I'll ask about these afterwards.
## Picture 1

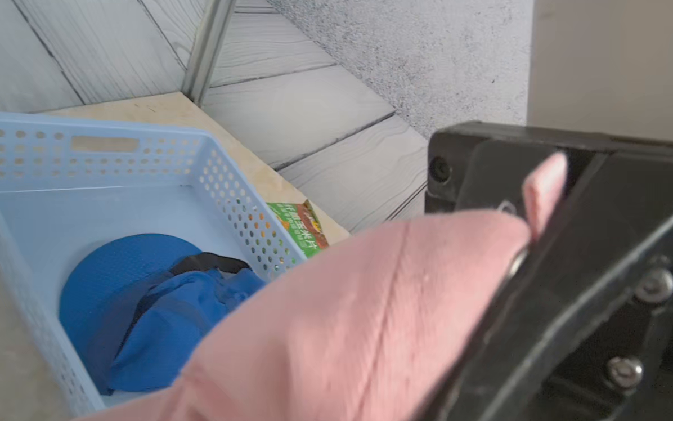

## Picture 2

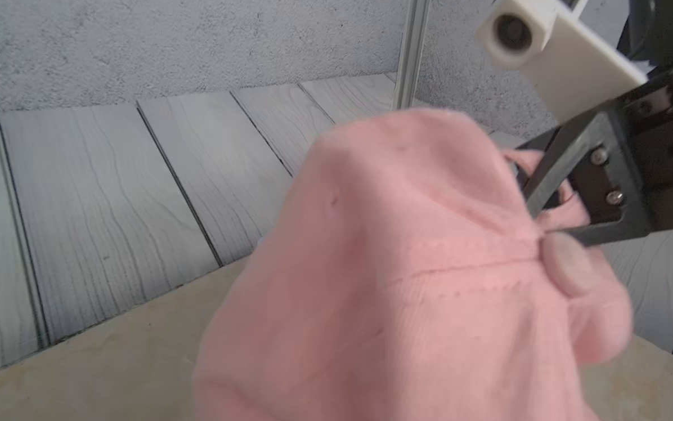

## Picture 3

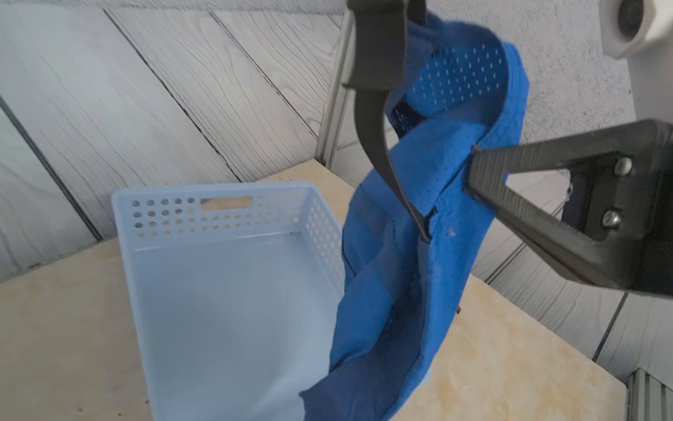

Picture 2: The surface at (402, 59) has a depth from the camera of 77 cm.
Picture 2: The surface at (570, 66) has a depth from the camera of 17 cm.
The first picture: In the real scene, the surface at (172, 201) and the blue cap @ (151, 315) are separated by 21 cm, point to point.
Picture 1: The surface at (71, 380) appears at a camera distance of 30 cm.
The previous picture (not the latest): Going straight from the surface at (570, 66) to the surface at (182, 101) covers 47 cm.
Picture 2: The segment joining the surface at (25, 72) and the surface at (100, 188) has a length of 12 cm.
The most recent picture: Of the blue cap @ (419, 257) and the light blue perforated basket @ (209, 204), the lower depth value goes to the blue cap.
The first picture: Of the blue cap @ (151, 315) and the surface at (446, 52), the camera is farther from the surface at (446, 52).
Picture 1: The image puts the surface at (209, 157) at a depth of 53 cm.
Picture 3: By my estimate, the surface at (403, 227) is 16 cm from the camera.
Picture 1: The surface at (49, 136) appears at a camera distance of 43 cm.
